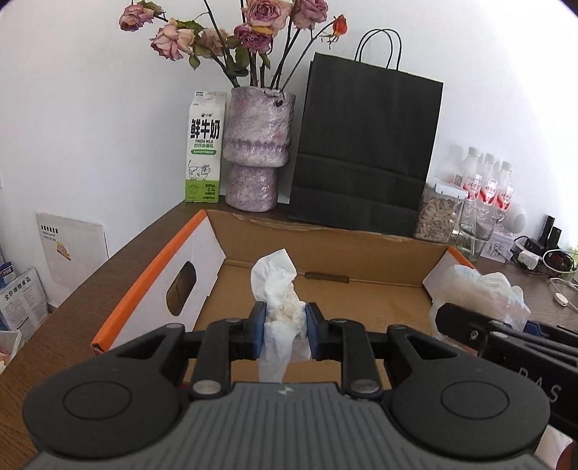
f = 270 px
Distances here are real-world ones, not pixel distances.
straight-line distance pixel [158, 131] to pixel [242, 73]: 30 centimeters
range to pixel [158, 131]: 59 centimeters
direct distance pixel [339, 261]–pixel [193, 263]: 18 centimeters
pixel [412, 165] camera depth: 46 centimeters
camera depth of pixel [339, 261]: 34 centimeters
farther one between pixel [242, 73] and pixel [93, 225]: pixel [93, 225]
